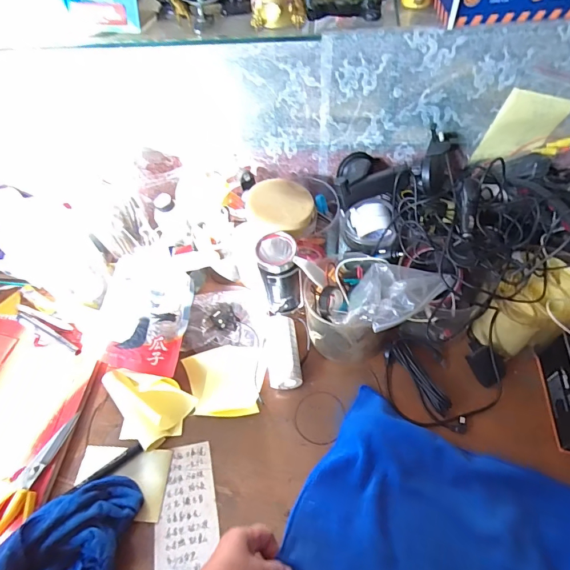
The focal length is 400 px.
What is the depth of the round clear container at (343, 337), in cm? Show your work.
Edges: (347, 258), (347, 362)
Physical size ≈ 15.2 cm
Size in the image = 362 − 258 = 104 px
Distance = focal length × physical size ÷ size in the image = 400 × 15.2 ÷ 104 = 58.5 cm
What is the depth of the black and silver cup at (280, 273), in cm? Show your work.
Edges: (274, 232), (283, 314)
Physical size ≈ 12.5 cm
Size in the image = √((283 − 274)² + (314 − 232)²) = 82 px
Distance = focal length × physical size ÷ size in the image = 400 × 12.5 ÷ 82 = 61.0 cm
